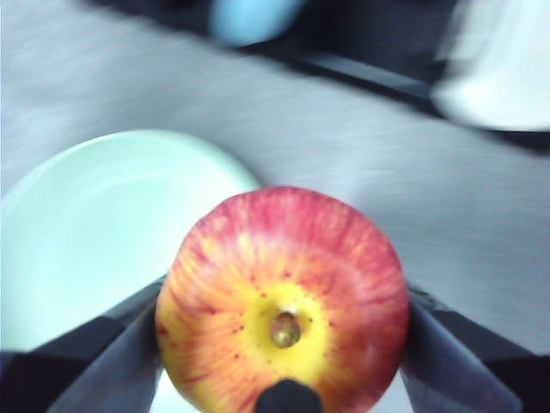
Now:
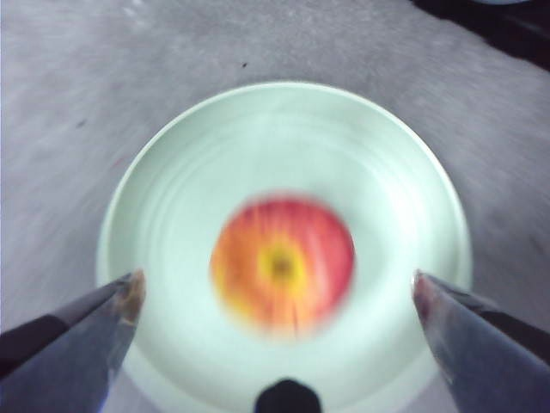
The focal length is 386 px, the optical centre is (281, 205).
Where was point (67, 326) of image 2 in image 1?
on the gripper
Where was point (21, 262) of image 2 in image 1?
out of view
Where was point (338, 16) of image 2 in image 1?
[167, 72]
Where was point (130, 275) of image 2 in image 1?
on the gripper
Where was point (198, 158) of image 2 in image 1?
[58, 217]
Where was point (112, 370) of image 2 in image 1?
on the gripper
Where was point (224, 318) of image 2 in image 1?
hidden
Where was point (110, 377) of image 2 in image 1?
on the gripper
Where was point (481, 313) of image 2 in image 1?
on the gripper
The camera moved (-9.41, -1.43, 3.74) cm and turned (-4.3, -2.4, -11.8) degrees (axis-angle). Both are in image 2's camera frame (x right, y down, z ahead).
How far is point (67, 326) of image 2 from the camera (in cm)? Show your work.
Match in image 1: it moves with the camera, so can't triangulate
Depth ~ 9.0 cm
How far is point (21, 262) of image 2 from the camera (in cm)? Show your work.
Match in image 1: out of view, so can't triangulate
Depth ~ 25.0 cm
